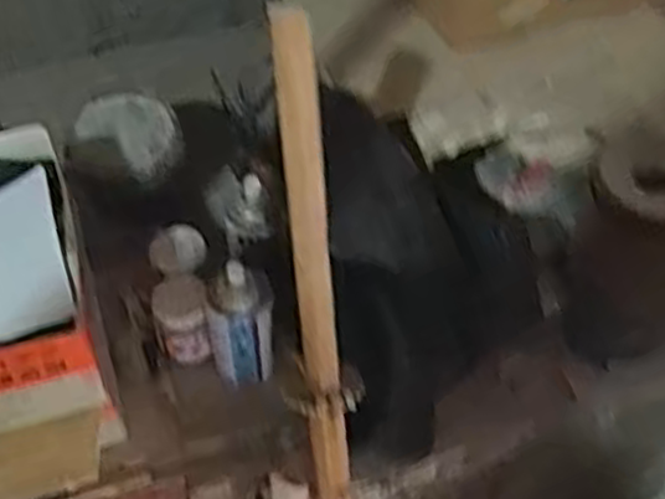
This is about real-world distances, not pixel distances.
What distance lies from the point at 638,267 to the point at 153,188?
50.7cm

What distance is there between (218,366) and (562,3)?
1.574ft

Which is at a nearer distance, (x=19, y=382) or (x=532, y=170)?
(x=19, y=382)

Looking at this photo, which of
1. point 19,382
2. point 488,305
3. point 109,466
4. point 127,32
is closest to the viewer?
point 19,382

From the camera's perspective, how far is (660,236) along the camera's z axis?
78.3 cm

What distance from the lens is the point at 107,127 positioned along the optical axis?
40.31 inches

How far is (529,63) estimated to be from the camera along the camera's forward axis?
2.819 ft

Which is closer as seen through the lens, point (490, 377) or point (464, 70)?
point (464, 70)

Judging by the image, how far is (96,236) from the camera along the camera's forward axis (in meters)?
0.995

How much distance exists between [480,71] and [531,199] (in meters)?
0.132

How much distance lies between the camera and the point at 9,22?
129.9 centimetres

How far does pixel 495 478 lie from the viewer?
3.288ft

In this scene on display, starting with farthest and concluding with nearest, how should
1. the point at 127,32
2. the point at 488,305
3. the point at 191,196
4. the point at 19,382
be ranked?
the point at 127,32, the point at 191,196, the point at 488,305, the point at 19,382

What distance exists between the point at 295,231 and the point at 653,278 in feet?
1.197

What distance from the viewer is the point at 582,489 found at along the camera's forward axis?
1096 millimetres

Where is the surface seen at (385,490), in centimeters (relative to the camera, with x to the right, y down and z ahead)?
(5.4, 24.5, 91.4)

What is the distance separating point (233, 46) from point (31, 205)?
0.647m

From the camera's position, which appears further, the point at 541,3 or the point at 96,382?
the point at 541,3

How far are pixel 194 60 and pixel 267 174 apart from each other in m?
0.468

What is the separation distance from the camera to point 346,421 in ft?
2.460

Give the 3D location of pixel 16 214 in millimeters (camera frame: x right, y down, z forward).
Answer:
(-298, -33, 844)

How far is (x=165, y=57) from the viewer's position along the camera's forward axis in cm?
140.1

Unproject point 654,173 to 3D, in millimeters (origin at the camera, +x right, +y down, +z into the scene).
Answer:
(293, -69, 822)
